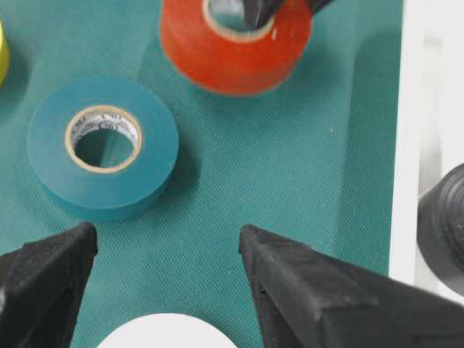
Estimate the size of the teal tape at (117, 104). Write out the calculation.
Physical span ≈ 7.3 cm
Edges: (61, 88), (149, 205)
Apparent span = sqrt((149 - 61)^2 + (205 - 88)^2) = 146 px
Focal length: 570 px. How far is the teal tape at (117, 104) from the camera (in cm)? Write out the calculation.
Distance from the camera = focal length * physical span / apparent span = 570 * 7.3 / 146 = 28.5 cm
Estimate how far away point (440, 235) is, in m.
0.266
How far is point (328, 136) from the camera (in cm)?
30.3
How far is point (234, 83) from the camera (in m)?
0.256
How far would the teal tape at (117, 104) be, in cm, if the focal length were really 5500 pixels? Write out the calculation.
Distance from the camera = focal length * physical span / apparent span = 5500 * 7.3 / 146 = 275.0 cm
